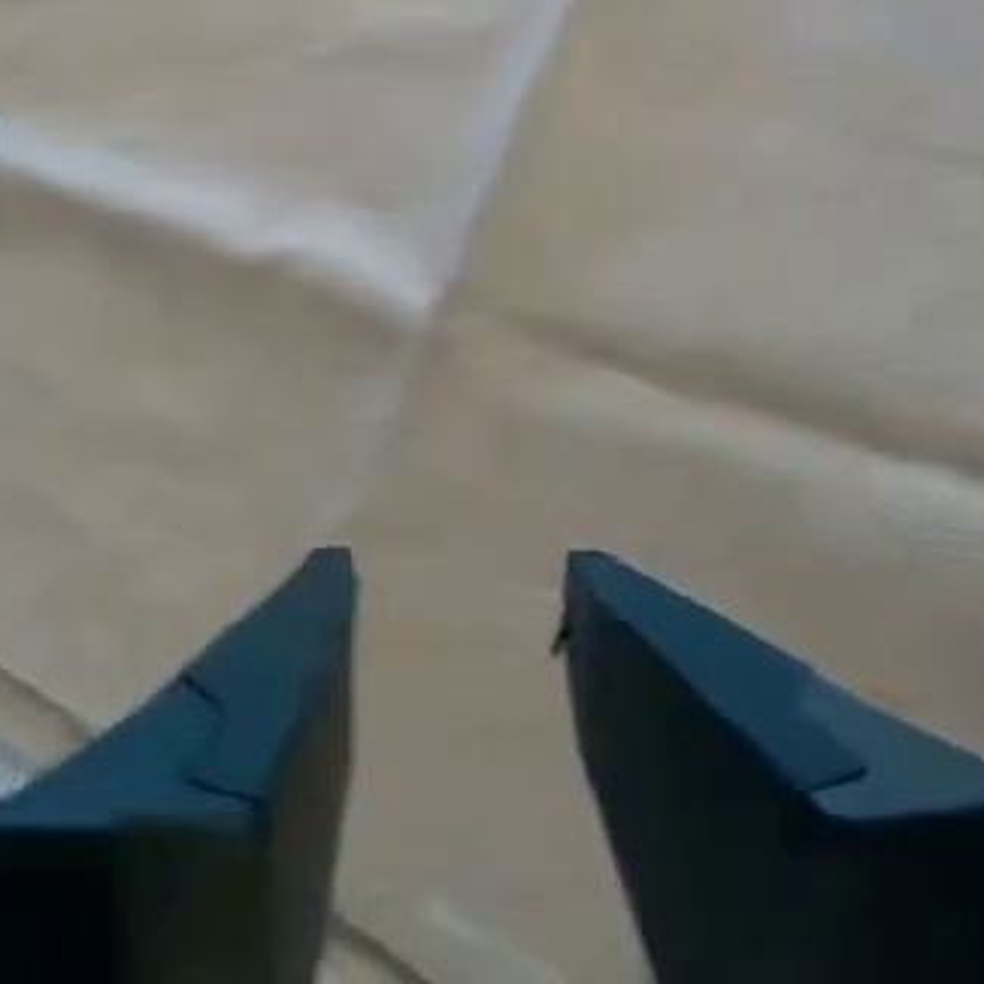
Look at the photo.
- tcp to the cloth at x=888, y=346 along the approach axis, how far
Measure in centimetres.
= 7
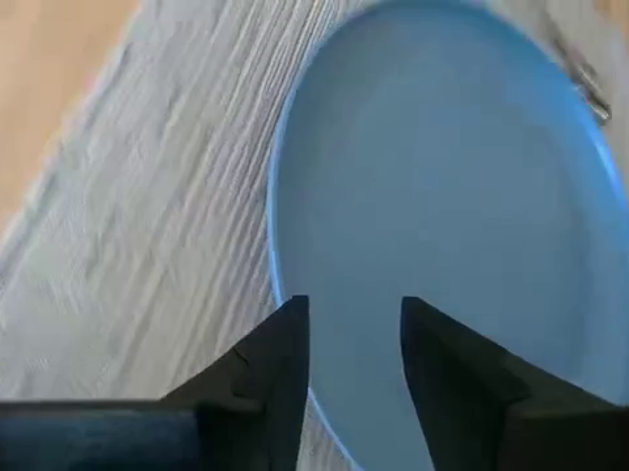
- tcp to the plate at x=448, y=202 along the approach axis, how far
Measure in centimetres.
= 12
